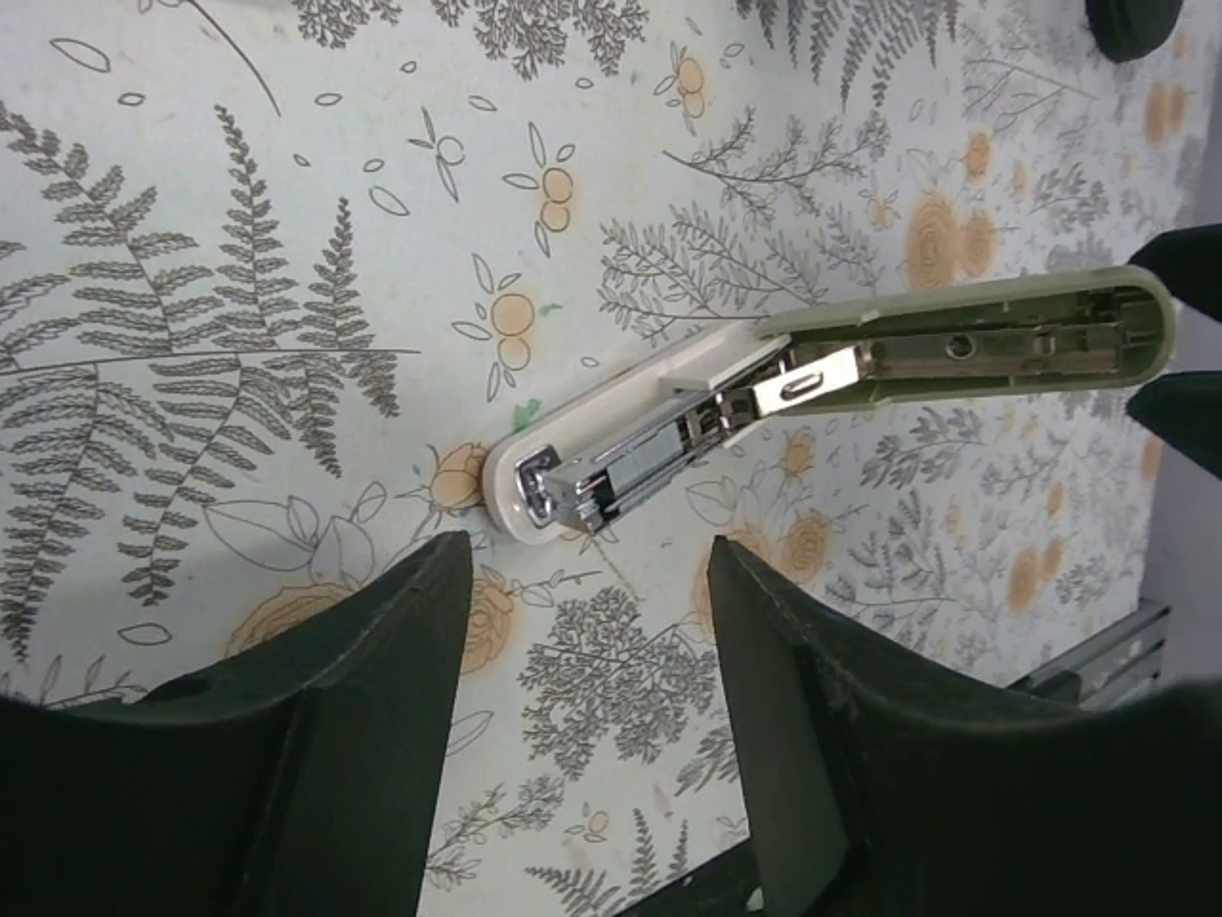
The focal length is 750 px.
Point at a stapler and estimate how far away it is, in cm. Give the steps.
Position in the image: (1093, 329)
Edge pixels: (484, 474), (1166, 288)
Size in pixels = √((1166 − 484)² + (474 − 288)²) = 707 px
True size ≈ 16.8 cm
Depth = focal length × true size ÷ size in pixels = 750 × 16.8 ÷ 707 = 17.8 cm
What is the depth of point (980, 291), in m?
0.194
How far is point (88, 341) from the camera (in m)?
0.138
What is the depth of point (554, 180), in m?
0.196
